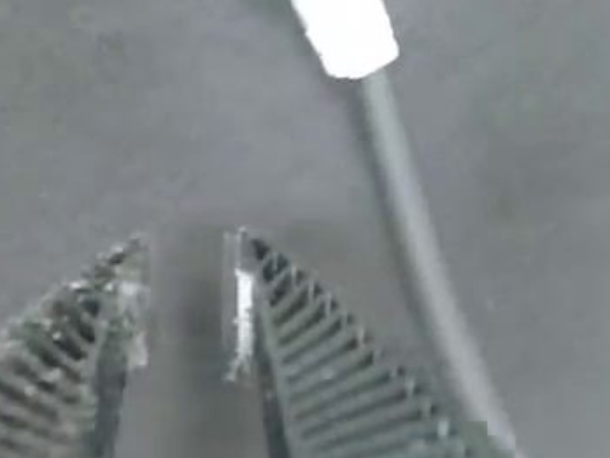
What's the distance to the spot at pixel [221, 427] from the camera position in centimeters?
15.7 cm.
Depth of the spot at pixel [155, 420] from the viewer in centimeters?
15.2 cm.
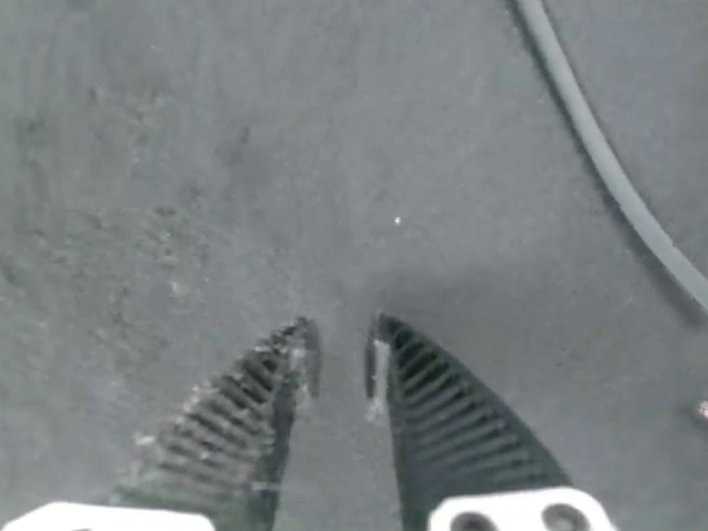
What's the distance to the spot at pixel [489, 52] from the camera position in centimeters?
12.4 cm.
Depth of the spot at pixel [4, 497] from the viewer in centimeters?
17.4 cm.
